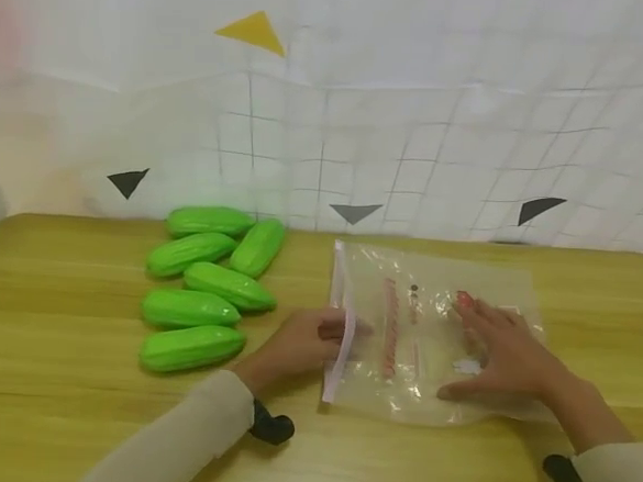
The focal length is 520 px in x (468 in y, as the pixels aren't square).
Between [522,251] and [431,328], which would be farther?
[522,251]

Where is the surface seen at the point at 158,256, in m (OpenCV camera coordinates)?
(-0.215, 0.022, 0.678)

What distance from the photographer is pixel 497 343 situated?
62.3 centimetres

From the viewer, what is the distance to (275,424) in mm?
533

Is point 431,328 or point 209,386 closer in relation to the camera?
point 209,386

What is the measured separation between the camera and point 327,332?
0.603 meters

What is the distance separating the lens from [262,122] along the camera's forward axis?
0.625 metres

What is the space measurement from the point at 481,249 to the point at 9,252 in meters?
0.700

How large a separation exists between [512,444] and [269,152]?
1.535 ft

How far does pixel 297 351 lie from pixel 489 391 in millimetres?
221

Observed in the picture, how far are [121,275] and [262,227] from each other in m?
0.206

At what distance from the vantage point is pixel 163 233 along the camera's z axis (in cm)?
76.3

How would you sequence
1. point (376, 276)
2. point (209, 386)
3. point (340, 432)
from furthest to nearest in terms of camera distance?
point (376, 276), point (340, 432), point (209, 386)

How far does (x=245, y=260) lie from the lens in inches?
27.10

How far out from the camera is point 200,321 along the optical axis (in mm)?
610

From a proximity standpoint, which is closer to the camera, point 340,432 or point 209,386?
point 209,386

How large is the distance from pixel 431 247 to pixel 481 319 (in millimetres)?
190

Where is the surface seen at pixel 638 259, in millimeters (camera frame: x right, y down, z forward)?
(488, 31, 836)

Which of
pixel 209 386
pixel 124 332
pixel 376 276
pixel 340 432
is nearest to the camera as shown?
pixel 209 386

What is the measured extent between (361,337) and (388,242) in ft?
0.743

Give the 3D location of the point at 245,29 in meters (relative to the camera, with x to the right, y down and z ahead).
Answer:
(-0.076, -0.234, 0.514)

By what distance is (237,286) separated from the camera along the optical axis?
654 mm

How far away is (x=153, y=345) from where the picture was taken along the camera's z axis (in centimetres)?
58.8
